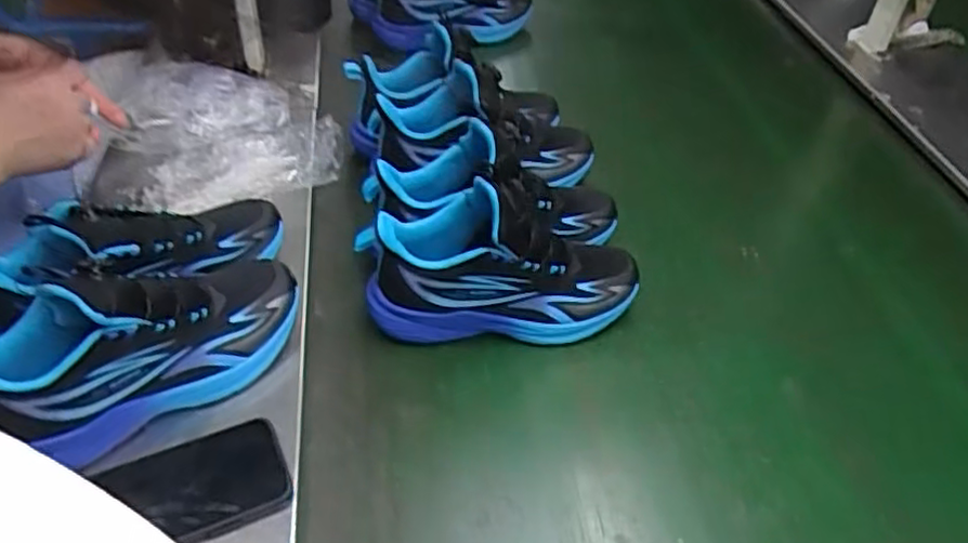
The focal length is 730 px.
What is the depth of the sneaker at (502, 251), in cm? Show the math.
Edges: (367, 281), (639, 285)
True span parallel to the image plane ≈ 25.0 cm
Span in pixels = √((639 − 367)² + (285 − 281)²) = 272 px
Distance from the camera = focal length × true span / span in pixels = 730 × 25.0 / 272 = 67.1 cm
